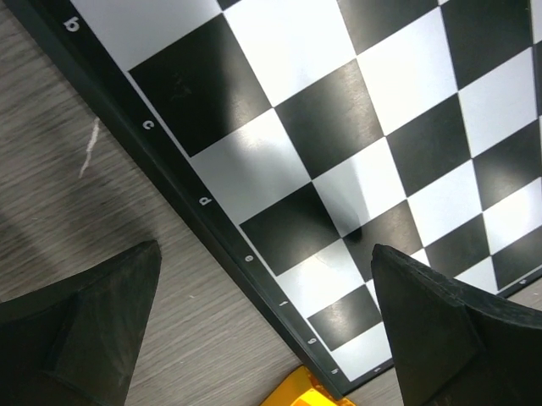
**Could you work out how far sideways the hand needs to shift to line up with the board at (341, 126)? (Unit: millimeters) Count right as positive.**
28

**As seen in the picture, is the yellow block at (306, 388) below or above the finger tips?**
below

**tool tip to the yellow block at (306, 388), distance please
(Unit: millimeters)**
101

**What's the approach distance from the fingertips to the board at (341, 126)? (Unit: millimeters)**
23

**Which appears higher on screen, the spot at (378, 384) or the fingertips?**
the fingertips

